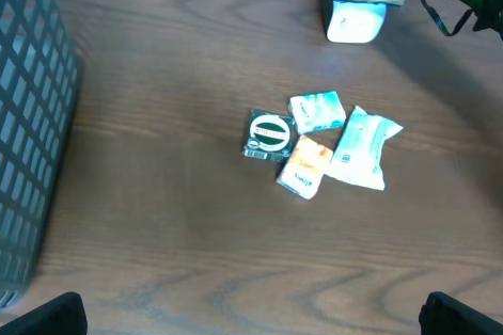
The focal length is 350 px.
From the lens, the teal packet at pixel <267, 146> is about 47.2 cm away.
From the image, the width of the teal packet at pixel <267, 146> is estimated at 6.0 cm.
